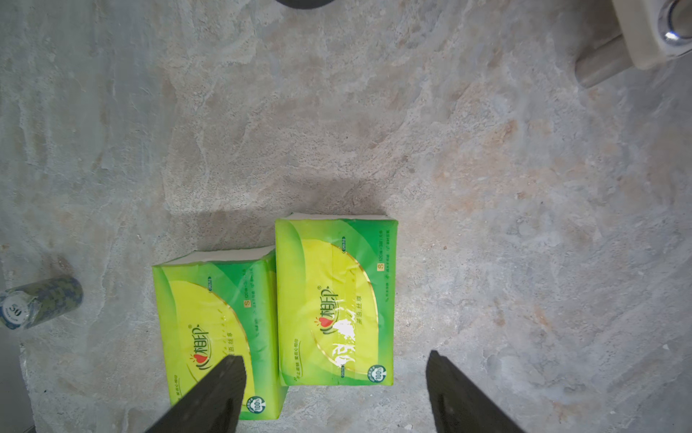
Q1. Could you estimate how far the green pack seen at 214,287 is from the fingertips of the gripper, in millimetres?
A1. 136

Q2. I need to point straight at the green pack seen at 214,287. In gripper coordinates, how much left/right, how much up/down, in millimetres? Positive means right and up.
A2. [-96, -38]

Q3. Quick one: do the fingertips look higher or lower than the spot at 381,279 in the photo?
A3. lower

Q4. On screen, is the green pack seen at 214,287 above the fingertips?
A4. yes

